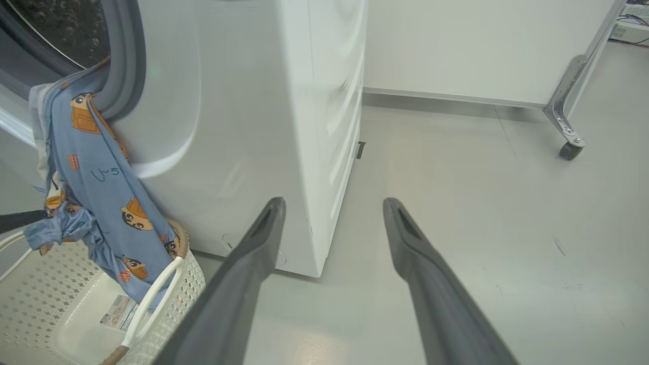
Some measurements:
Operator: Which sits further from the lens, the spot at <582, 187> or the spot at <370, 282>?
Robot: spot at <582, 187>
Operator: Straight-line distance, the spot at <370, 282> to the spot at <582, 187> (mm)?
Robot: 647
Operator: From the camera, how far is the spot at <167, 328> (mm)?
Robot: 354
